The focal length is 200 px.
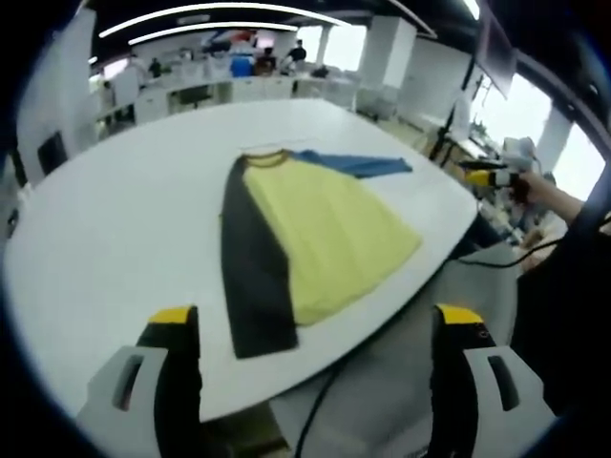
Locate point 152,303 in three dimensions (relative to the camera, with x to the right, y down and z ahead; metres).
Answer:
(-0.245, 0.122, 0.217)

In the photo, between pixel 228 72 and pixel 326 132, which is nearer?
pixel 326 132

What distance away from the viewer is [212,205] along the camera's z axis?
377 mm

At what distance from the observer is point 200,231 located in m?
0.329

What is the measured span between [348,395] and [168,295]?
0.958ft

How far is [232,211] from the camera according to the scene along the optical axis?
36.0 cm

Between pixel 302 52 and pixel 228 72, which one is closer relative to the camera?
pixel 228 72

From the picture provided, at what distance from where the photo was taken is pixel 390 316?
281mm

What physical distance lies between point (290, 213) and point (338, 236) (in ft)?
0.335

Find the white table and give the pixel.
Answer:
(105, 219)

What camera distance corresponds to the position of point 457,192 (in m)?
0.629

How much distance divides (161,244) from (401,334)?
430 mm

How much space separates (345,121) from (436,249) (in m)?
0.760

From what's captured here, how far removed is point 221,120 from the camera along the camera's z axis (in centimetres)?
70.8

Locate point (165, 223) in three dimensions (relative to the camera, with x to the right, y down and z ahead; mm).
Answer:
(-291, 0, 321)

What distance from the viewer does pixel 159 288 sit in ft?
0.778

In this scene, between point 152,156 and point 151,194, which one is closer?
point 151,194

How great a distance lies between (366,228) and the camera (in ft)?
1.321
